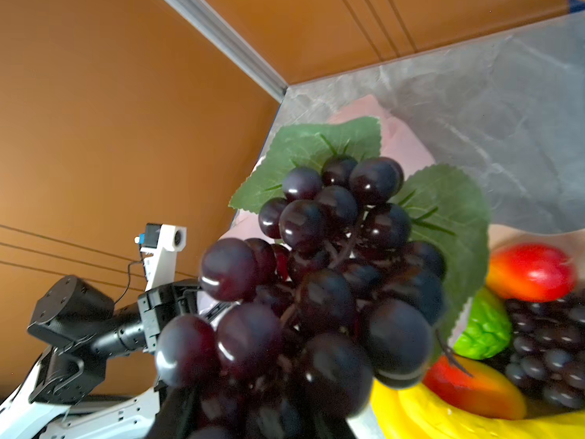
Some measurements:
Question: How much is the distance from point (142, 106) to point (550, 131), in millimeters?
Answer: About 746 millimeters.

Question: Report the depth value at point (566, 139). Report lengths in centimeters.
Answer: Maybe 36.2 centimeters.

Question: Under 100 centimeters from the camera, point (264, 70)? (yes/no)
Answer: Yes.

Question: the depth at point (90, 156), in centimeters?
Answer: It's roughly 56.4 centimeters from the lens.

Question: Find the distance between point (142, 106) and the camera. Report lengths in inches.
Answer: I'd estimate 24.2 inches.

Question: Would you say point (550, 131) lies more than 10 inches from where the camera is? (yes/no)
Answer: Yes.

